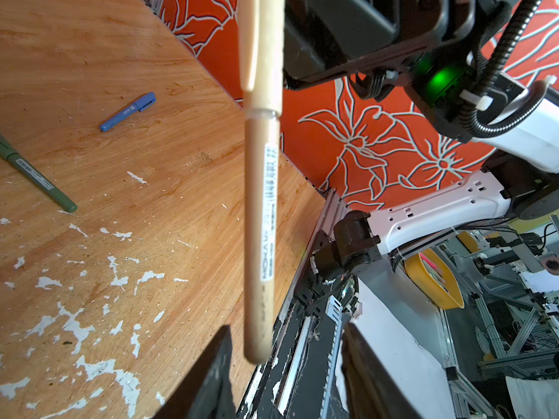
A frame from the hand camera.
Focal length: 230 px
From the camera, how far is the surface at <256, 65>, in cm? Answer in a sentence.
The surface at <256, 65> sits about 6.5 centimeters away.
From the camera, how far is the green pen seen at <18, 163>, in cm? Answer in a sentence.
The green pen seen at <18, 163> sits about 26.6 centimeters away.
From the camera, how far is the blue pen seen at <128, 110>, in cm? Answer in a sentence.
The blue pen seen at <128, 110> sits about 39.6 centimeters away.
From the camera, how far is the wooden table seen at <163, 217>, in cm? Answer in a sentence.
The wooden table seen at <163, 217> sits about 34.8 centimeters away.
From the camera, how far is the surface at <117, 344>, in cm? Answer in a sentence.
The surface at <117, 344> sits about 25.1 centimeters away.
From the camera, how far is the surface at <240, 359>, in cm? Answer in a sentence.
The surface at <240, 359> sits about 31.6 centimeters away.
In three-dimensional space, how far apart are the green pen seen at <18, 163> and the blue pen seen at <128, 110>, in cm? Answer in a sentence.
I'd say 17.2 centimeters.
